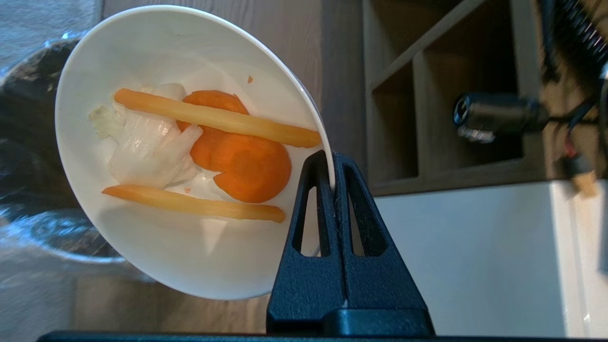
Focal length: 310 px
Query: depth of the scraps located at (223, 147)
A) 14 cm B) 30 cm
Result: A
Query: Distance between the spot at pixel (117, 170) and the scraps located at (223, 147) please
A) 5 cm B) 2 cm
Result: A
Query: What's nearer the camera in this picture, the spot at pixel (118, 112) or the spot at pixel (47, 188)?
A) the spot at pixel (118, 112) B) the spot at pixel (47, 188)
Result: A
